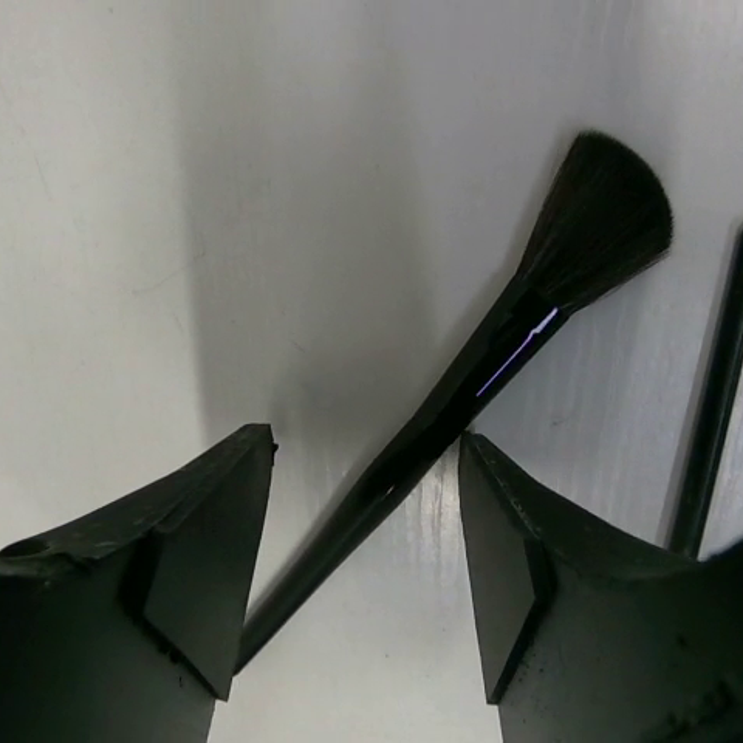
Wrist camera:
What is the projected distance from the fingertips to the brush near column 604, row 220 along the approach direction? About 23 millimeters along the axis.
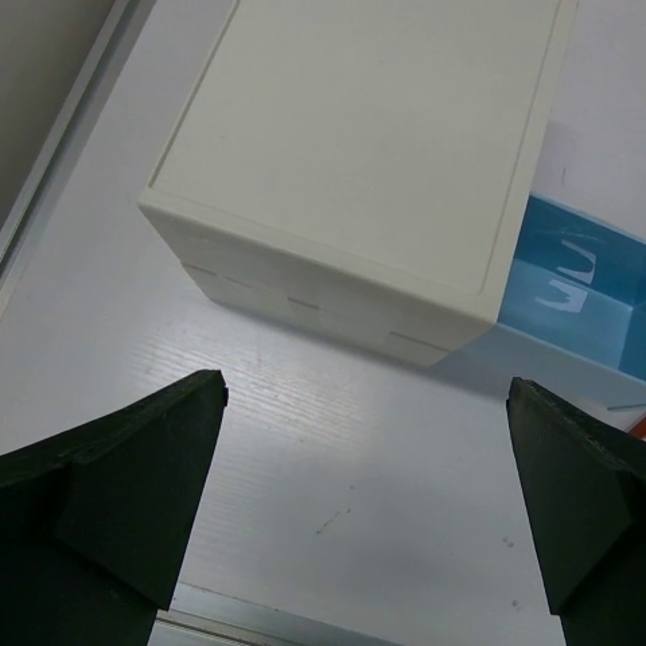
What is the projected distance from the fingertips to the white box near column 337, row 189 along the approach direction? About 121 millimeters along the axis.
